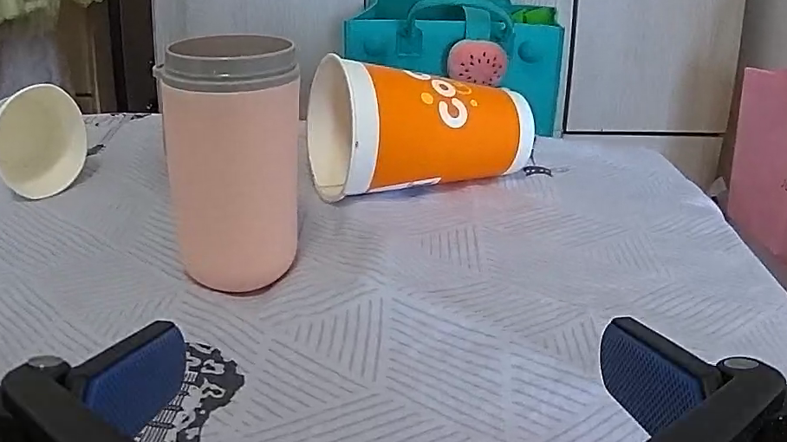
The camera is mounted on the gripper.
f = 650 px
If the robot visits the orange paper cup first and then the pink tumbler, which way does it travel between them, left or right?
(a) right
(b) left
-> b
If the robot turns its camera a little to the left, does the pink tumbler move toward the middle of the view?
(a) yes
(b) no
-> a
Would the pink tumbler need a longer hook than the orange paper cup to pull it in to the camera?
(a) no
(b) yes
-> a
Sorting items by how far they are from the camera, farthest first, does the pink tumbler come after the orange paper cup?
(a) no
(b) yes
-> b
